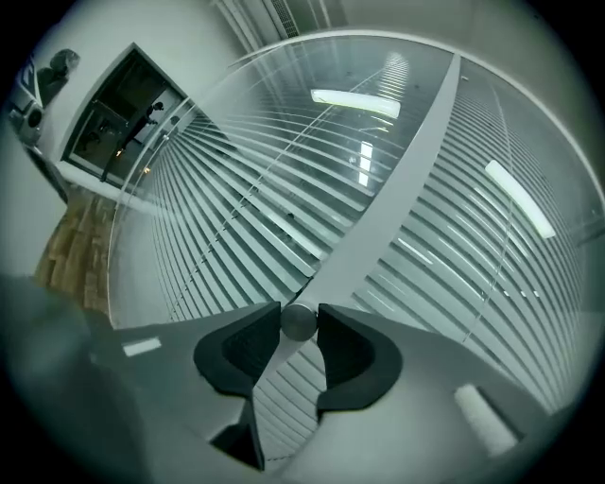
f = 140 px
Question: Check if the small round knob @ 299,321 is closer to camera than the surface at 233,182. Yes or no?
Answer: Yes

Question: Determine whether the surface at 430,192 is positioned at a distance of less than 20 cm from the camera. Yes or no?
Answer: Yes

Question: Work out whether the surface at 236,156 or the surface at 411,158 is the more distant one.
Answer: The surface at 236,156

Question: Can you tell if the surface at 308,279 is closer to the camera than the surface at 263,228? Yes or no?
Answer: Yes

Question: How far away from the viewer does the surface at 375,150 sit in centimeters?
Answer: 16.1 cm

